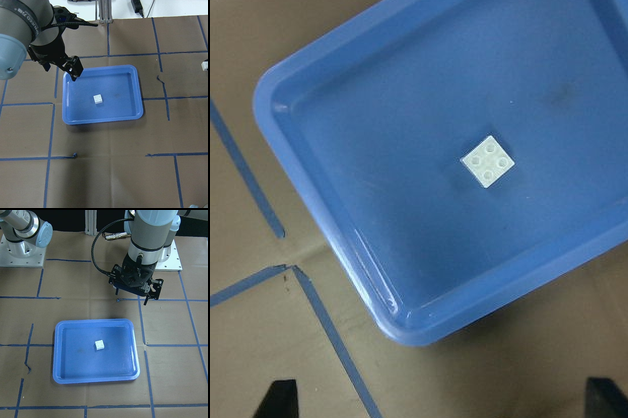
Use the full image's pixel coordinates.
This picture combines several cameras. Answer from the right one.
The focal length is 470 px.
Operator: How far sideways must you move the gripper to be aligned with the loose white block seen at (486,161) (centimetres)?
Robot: 5.2 centimetres right
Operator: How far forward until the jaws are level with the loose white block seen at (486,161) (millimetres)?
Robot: 245 millimetres
